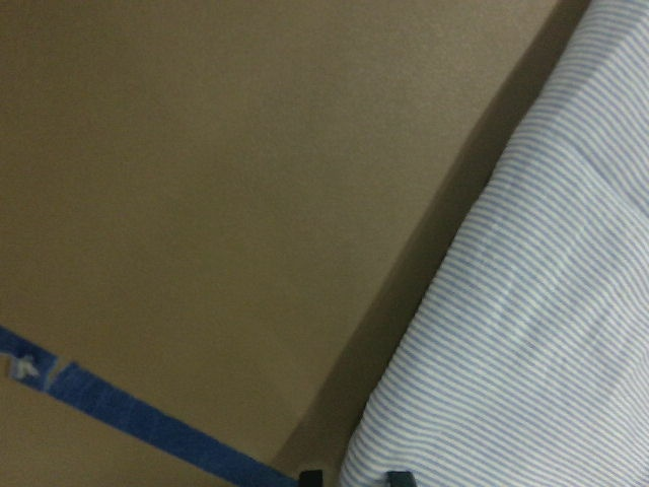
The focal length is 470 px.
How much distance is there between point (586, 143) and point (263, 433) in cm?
14.6

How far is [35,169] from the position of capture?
0.108m

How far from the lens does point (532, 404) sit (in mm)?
179

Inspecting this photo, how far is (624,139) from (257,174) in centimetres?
13.3

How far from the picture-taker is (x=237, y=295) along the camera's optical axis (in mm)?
136

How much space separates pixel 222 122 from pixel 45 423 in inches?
3.59

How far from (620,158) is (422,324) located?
9.4 cm

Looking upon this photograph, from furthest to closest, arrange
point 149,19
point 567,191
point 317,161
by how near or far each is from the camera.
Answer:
point 567,191, point 317,161, point 149,19

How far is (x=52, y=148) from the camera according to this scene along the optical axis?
0.354ft

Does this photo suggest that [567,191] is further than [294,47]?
Yes

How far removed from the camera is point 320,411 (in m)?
0.158

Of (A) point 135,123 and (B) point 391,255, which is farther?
(B) point 391,255

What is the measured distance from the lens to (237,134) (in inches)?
4.89

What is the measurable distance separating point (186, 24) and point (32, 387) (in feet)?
0.320

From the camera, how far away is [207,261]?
0.129 m

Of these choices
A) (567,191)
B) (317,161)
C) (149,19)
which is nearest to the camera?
(149,19)

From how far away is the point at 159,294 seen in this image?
0.126 meters

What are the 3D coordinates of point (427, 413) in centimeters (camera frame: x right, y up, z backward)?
(3.4, -5.6, -15.8)

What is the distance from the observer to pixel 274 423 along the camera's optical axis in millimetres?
152

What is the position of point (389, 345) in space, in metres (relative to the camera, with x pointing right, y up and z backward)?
(0.023, -0.035, -0.164)

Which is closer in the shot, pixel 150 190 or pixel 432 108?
pixel 150 190

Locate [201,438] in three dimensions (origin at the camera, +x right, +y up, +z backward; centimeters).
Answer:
(-3.7, -5.8, -14.2)

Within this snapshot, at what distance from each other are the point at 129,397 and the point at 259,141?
79 millimetres
